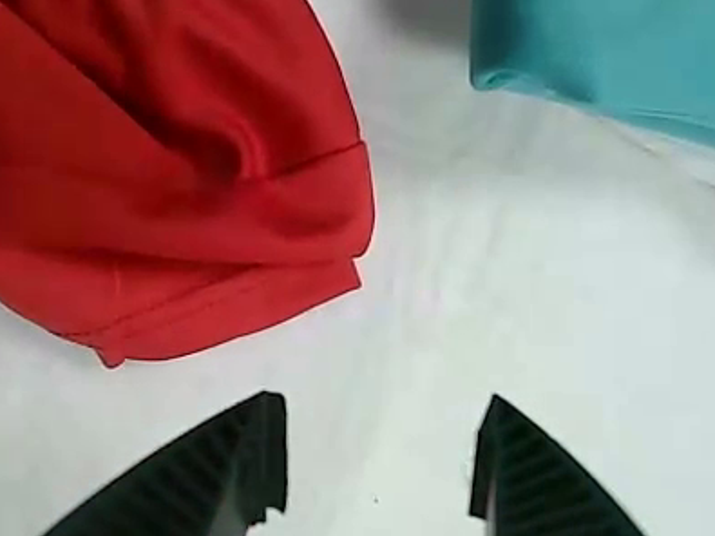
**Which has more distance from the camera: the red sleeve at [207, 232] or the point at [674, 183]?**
The point at [674, 183].

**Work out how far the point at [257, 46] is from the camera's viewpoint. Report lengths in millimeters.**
203 mm.

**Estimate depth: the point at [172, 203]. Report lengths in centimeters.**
20 cm.

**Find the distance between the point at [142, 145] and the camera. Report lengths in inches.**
8 in.

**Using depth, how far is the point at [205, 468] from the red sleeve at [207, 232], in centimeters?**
9 cm.

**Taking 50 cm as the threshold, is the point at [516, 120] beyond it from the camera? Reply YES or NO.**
NO.

